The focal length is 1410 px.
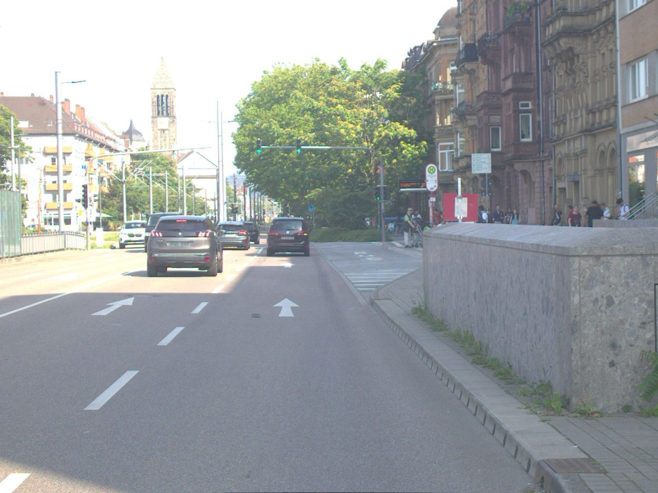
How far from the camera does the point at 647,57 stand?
53343mm

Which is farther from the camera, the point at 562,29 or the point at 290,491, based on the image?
the point at 562,29

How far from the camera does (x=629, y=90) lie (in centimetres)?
5654

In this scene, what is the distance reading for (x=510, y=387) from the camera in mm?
11932

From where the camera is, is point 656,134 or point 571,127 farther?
point 571,127

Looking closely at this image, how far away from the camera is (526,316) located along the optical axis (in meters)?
12.7

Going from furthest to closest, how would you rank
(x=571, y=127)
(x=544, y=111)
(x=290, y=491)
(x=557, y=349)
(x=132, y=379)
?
(x=544, y=111), (x=571, y=127), (x=132, y=379), (x=557, y=349), (x=290, y=491)

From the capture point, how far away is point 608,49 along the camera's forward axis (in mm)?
59577

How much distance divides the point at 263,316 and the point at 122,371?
315 inches

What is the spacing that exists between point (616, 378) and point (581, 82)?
55.7 meters

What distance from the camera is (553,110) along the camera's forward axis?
72.5 metres

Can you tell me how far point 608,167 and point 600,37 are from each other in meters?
5.64

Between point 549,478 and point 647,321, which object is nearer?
point 549,478

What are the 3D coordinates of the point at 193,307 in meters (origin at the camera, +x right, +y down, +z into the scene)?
(-2.33, 1.05, 24.29)

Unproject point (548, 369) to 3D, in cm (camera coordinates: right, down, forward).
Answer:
(177, 99, 1138)

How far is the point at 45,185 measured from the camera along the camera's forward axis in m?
64.2

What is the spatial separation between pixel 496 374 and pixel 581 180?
52478mm

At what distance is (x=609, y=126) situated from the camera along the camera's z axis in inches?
2323

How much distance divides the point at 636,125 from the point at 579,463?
48551 millimetres

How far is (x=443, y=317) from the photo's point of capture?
19.8 m

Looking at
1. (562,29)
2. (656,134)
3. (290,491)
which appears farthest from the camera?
(562,29)

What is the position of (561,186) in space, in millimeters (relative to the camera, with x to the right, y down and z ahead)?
(11849, -3055, 71867)

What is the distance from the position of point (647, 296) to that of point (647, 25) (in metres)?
45.1
